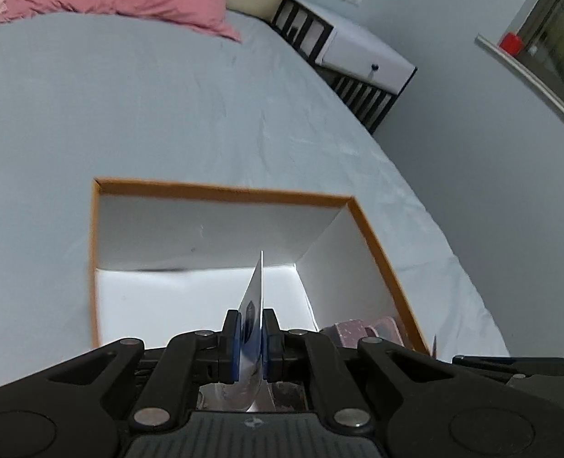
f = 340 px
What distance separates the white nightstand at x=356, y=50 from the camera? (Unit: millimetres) 1057
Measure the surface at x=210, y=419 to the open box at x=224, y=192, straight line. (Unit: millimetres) 187
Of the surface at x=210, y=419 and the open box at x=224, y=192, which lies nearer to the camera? surface at x=210, y=419
